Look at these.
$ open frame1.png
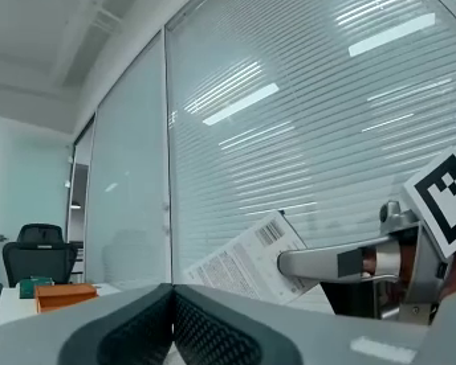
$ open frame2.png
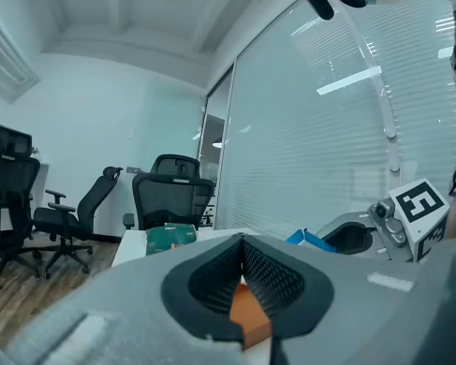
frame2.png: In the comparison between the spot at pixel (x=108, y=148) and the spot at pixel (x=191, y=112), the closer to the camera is the spot at pixel (x=108, y=148).
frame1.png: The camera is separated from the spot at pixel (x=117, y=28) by 1.67 m.
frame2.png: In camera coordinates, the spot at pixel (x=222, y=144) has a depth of 1.23 m.
